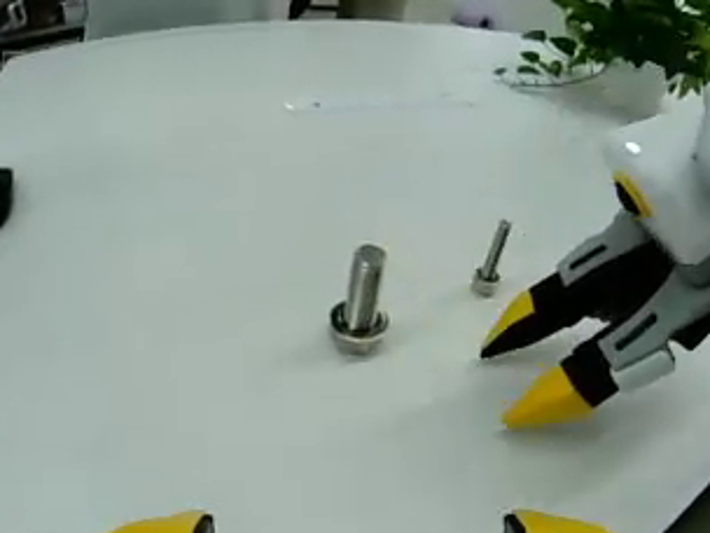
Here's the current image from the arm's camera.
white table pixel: (159, 410)
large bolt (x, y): (365, 300)
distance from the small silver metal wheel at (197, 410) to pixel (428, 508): not in this picture
